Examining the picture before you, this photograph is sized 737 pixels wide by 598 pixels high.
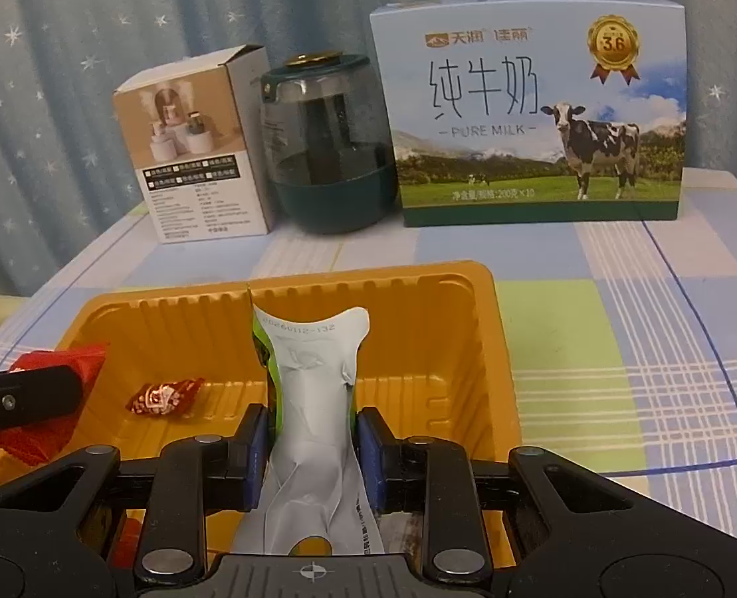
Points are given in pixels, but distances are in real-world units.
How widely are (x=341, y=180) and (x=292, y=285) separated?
18.3cm

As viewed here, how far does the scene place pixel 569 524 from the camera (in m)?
0.065

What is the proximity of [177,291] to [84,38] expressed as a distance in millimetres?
604

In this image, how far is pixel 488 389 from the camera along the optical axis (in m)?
0.212

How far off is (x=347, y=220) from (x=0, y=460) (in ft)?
1.174

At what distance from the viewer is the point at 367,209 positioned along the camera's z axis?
1.537 ft

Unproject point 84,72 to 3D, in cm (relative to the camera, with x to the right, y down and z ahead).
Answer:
(-45.4, -37.5, 65.3)

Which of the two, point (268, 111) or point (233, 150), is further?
point (233, 150)

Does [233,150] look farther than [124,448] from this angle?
Yes

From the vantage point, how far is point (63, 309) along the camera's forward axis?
44.9 cm

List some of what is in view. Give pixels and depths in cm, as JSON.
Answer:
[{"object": "white product box", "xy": [200, 152], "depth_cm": 46.3}, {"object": "blue milk carton box", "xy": [533, 113], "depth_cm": 39.0}, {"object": "dark green jar", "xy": [327, 145], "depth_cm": 43.2}, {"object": "small red-brown wrapped candy", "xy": [165, 397], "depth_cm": 29.9}, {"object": "orange plastic tray", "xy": [486, 332], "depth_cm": 23.9}]

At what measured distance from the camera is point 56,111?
0.701 meters

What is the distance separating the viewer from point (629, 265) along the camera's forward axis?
373mm

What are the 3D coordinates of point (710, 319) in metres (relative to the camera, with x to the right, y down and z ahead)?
(0.256, 0.015, 0.305)

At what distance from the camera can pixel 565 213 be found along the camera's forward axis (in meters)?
0.436

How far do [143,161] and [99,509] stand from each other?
1.591ft

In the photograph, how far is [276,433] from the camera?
128 mm

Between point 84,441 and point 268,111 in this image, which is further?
point 268,111
